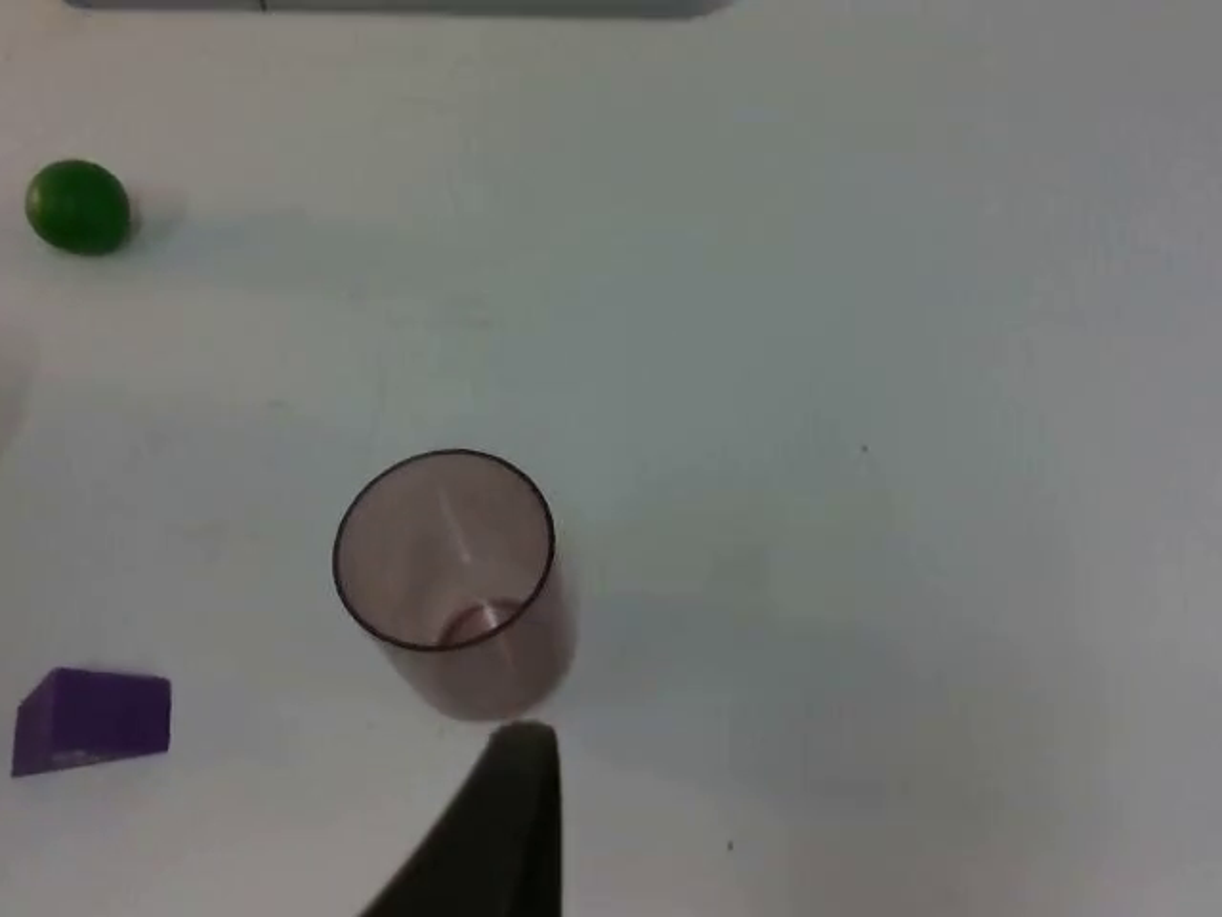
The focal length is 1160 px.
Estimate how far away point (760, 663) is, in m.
0.434
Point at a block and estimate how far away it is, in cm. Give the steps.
Pixel: (94, 719)
Edges: (91, 671), (91, 765)
Size in the image = 765 - 671 = 94 px
True size ≈ 3.3 cm
Distance = focal length · true size / size in the image = 1160 · 3.3 / 94 = 40.7 cm
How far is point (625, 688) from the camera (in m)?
0.432
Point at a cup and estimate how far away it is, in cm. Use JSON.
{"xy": [449, 575], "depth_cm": 43.4}
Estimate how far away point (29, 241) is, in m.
0.571
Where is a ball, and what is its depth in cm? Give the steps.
Pixel: (77, 209)
Edges: (79, 159), (79, 255)
Size in the image = 255 - 159 = 96 px
True size ≈ 4.3 cm
Distance = focal length · true size / size in the image = 1160 · 4.3 / 96 = 52.0 cm
